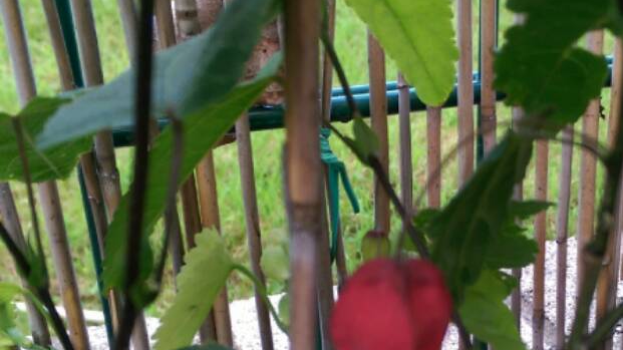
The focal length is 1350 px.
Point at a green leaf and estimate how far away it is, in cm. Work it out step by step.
Location: (180, 68)
Edges: (45, 148), (270, 6)
Size in the image = sqrt((270 - 45)**2 + (148 - 6)**2) = 266 px
Physical size ~ 8.1 cm
Distance from the camera = focal length * physical size / size in the image = 1350 * 8.1 / 266 = 41.1 cm
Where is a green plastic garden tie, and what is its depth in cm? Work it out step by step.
Location: (335, 186)
Edges: (328, 127), (333, 259)
Size in the image = sqrt((333 - 328)**2 + (259 - 127)**2) = 132 px
Physical size ~ 7.6 cm
Distance from the camera = focal length * physical size / size in the image = 1350 * 7.6 / 132 = 77.7 cm
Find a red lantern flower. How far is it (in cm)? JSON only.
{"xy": [391, 320], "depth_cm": 43.3}
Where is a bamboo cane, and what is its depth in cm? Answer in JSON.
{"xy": [208, 161], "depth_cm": 94.4}
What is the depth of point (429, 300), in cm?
43.8
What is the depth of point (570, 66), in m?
0.503
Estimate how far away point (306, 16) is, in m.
0.405
